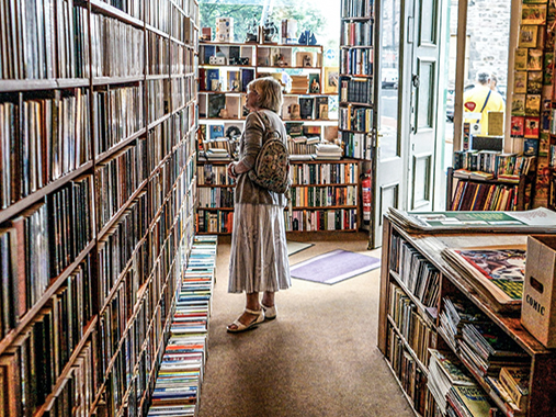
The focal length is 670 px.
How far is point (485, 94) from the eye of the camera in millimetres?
7301

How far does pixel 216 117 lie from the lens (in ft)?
24.3

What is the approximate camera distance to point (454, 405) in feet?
7.51

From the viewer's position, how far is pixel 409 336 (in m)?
3.18

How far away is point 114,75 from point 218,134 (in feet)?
17.8

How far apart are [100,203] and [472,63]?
1013 centimetres

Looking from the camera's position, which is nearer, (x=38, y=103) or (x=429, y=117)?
(x=38, y=103)

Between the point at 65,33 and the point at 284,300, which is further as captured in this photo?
the point at 284,300

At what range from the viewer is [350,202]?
690 centimetres

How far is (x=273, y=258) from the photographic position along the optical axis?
4022 millimetres

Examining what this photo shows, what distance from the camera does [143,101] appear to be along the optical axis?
2785 mm

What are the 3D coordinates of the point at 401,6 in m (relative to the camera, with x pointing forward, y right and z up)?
(5.89, 1.11, 1.80)

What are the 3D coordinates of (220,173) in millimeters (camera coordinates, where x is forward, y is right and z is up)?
(6759, -571, 348)

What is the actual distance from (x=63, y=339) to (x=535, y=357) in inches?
46.1

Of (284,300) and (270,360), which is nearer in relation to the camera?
(270,360)

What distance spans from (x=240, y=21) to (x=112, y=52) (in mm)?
6617

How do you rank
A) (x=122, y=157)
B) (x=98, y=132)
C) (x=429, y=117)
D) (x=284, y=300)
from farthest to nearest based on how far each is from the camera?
(x=429, y=117), (x=284, y=300), (x=122, y=157), (x=98, y=132)

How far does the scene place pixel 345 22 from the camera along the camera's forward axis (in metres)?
6.86

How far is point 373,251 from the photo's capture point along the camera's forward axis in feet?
20.5

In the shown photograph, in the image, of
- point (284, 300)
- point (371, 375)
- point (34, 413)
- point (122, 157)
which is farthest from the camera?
point (284, 300)

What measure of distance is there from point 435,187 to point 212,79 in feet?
9.19

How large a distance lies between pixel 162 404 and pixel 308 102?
5.13m

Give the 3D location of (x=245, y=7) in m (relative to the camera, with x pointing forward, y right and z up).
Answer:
(8.47, -0.41, 2.54)
